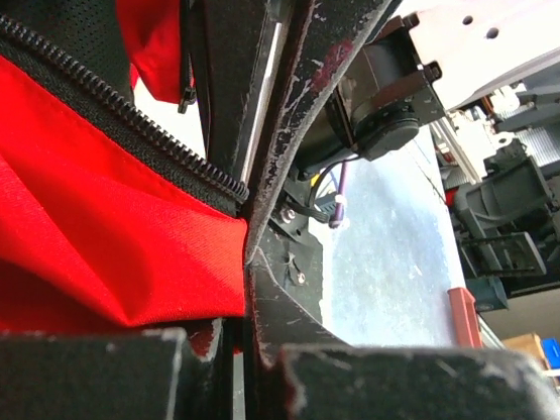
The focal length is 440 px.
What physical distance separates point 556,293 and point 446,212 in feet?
12.701

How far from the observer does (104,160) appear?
81 millimetres

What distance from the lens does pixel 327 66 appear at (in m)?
0.091

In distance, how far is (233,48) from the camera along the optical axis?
8.9cm

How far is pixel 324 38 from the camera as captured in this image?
0.088 m

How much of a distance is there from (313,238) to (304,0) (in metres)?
0.331

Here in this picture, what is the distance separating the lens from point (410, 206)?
2.397 ft

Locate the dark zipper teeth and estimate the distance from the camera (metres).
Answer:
(108,98), 0.079 metres

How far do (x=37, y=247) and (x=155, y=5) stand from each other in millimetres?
190

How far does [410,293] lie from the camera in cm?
57.5

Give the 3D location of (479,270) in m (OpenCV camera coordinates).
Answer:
(0.865, 0.261, 1.990)

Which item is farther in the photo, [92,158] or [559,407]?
[92,158]

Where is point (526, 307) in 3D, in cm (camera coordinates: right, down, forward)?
(222.4, 88.2, 418.1)

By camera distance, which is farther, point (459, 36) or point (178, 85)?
point (459, 36)

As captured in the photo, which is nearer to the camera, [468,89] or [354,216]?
[468,89]

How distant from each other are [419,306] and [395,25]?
37.5 centimetres

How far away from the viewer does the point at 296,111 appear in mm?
96

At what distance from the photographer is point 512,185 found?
11.583 feet
